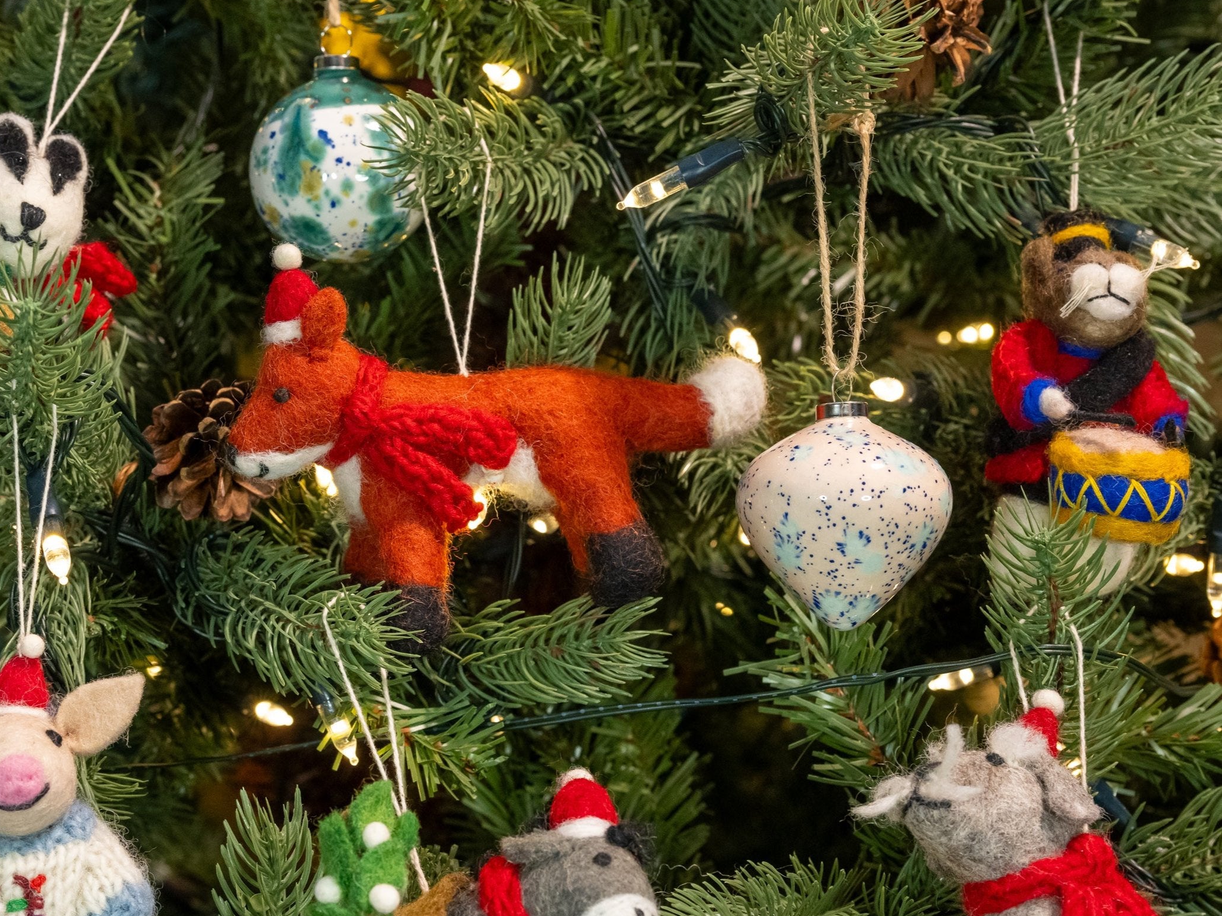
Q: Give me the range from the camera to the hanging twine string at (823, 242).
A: Looks like 0.521 meters.
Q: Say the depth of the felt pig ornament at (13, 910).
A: Around 0.496 meters.
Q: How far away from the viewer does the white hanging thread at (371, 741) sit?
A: Maybe 0.513 meters.
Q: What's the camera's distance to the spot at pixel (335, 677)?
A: I'd say 0.516 meters.
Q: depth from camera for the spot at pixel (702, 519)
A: 0.598 meters.
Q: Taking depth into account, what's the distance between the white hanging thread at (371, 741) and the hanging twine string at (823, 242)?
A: Looks like 0.164 meters.
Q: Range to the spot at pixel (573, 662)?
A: Looks like 0.530 meters.
